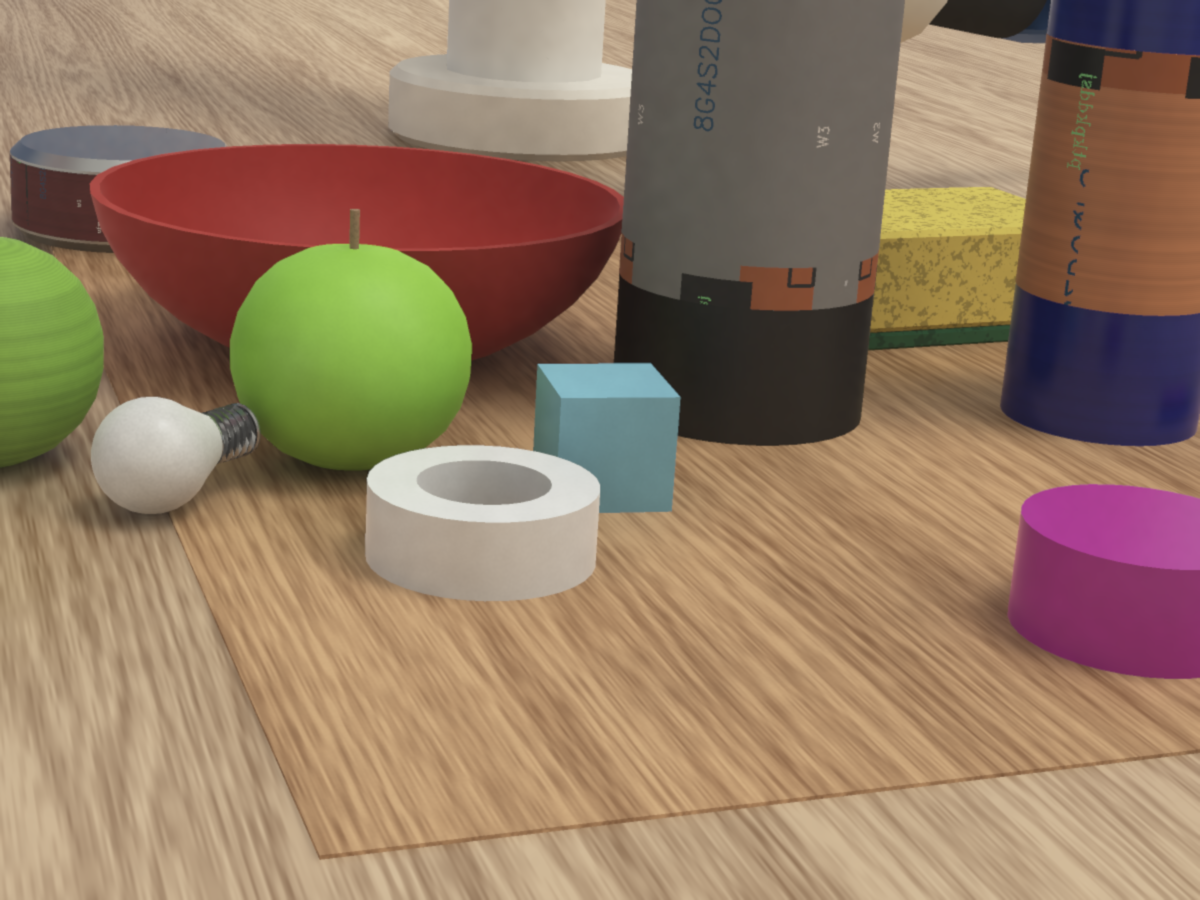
Measured from the camera, the block at pixel <612, 430> is 0.513 m away.
Measured from the camera, the bulb at pixel <166, 450> is 0.485 m away.
Measured from the camera, the point at <626, 815> is 0.368 m away.
Measured from the camera, the bowl at pixel <391, 216> is 0.720 m away.
